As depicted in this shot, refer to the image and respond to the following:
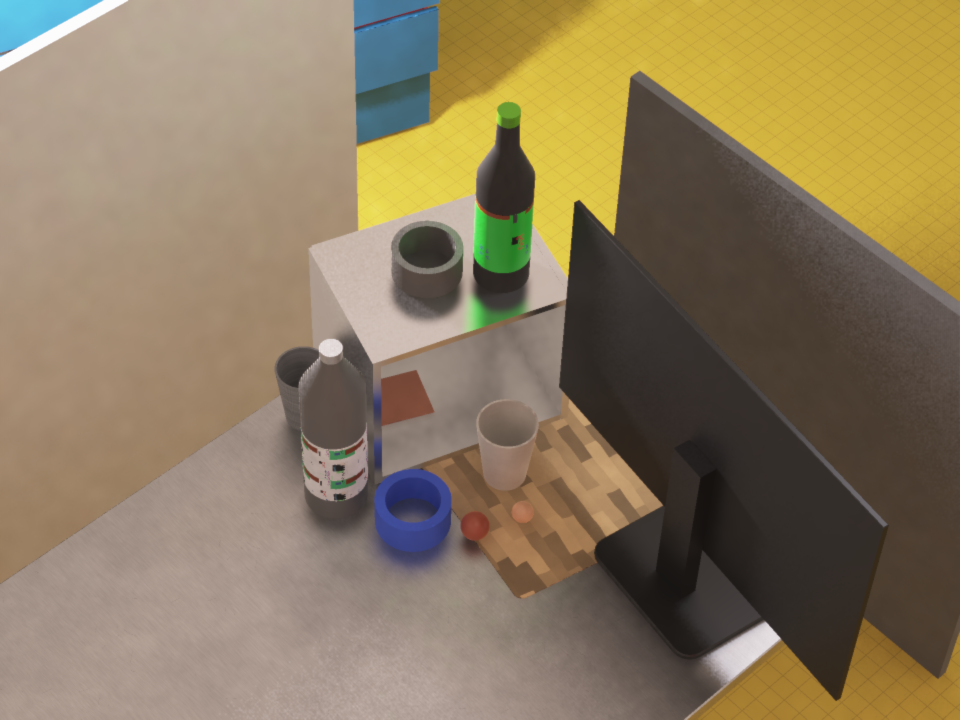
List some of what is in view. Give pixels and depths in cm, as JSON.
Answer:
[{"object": "bottle", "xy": [334, 434], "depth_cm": 300.6}]

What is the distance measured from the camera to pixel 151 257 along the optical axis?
11.340ft

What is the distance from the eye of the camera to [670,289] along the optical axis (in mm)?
3706

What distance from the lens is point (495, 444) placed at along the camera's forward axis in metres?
3.09

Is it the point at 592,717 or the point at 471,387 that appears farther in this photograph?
the point at 471,387

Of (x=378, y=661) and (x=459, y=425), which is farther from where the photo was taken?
(x=459, y=425)

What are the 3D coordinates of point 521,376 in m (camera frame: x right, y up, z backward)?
(0.060, -0.024, -3.302)

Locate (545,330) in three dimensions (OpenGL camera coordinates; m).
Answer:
(0.091, 0.041, -3.205)

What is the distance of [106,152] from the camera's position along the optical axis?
10.613 ft

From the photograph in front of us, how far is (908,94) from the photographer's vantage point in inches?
180.81

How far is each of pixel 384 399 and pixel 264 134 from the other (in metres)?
0.49

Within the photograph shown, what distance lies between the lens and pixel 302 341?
3.90 meters

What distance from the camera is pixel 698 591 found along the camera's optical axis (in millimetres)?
3074

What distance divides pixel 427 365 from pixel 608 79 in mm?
1446

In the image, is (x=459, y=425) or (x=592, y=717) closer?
(x=592, y=717)

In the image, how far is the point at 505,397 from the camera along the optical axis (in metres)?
3.28

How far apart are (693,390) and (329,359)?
467 mm

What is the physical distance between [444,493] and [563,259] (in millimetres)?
1236
